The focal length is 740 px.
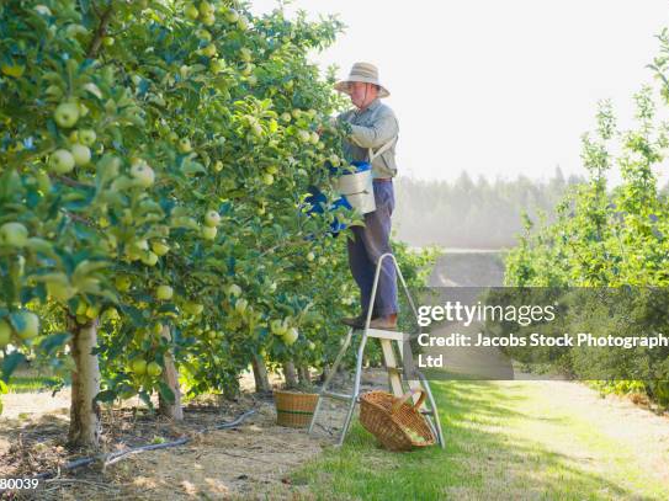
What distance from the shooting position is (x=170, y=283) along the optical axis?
2.95m

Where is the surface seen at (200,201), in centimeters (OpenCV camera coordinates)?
(-62, -23, 342)

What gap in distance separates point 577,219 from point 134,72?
1184 cm

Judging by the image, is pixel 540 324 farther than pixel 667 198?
Yes

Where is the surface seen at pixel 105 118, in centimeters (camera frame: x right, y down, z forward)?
(-69, -40, 223)

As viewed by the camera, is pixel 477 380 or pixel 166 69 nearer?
pixel 166 69

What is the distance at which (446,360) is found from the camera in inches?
1087

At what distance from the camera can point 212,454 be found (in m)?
5.01

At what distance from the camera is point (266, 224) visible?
15.5 ft

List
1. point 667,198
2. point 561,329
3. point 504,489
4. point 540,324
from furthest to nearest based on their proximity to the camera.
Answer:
point 540,324, point 561,329, point 667,198, point 504,489

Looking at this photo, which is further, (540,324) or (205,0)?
(540,324)

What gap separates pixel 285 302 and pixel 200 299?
0.36 metres

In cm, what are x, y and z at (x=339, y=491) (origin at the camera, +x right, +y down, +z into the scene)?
(3, 133, 408)

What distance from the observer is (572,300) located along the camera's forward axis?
14.3 m

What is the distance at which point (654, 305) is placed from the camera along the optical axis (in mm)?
10020

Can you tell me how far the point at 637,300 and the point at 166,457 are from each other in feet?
24.6

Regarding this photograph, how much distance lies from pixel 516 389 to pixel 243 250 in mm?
14200

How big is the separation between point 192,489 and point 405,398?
1810mm

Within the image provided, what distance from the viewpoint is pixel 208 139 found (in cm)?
380

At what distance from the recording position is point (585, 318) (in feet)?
42.0

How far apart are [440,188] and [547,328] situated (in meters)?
49.5

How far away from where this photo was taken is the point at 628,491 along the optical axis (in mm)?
4928

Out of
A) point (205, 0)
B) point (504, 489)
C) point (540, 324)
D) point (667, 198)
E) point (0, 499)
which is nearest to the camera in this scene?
point (205, 0)
